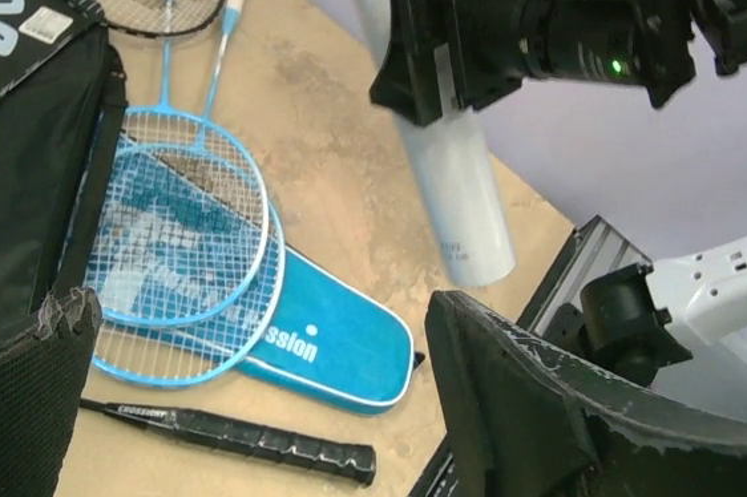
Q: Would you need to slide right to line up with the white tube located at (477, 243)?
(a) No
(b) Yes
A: (b) Yes
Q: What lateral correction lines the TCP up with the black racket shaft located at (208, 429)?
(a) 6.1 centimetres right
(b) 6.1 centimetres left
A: (b) 6.1 centimetres left
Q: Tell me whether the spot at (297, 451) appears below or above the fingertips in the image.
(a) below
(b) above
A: (a) below
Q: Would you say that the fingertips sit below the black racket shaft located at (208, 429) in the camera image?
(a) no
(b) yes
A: (a) no
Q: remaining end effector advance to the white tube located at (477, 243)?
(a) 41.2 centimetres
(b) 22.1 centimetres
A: (b) 22.1 centimetres
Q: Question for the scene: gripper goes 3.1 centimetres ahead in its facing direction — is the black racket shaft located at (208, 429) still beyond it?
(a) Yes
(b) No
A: (a) Yes
